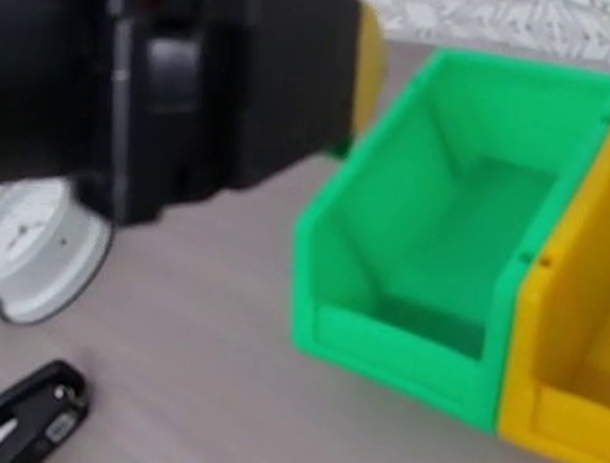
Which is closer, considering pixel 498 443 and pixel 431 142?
pixel 498 443

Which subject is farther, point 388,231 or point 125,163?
point 388,231

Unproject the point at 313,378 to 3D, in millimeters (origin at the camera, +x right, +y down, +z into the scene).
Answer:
(4, 79, 383)

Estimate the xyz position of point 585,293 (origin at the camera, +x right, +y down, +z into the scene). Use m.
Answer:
(0.122, 0.025, 0.296)

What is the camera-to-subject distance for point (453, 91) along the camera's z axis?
399 mm

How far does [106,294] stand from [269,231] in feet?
0.43

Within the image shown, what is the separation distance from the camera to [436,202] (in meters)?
0.42

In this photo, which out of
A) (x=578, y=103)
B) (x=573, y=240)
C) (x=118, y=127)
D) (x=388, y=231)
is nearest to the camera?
(x=118, y=127)

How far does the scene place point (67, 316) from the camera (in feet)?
1.67

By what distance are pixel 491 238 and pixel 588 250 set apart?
4.11 inches

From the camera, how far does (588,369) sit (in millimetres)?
313

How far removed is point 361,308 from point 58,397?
0.646ft

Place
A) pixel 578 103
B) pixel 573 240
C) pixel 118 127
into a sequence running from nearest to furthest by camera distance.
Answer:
pixel 118 127 → pixel 573 240 → pixel 578 103

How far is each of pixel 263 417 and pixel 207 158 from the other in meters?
0.24

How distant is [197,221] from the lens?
0.51 metres

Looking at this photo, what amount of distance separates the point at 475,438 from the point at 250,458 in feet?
0.40

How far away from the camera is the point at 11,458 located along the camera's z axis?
1.340 ft

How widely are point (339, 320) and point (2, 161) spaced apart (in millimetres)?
223

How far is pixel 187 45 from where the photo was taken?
0.461ft

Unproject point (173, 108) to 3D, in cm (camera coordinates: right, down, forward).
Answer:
(-2.7, -2.5, 14.2)

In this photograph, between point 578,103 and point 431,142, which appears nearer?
point 578,103

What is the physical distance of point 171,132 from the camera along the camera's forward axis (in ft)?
0.47

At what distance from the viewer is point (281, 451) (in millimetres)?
362
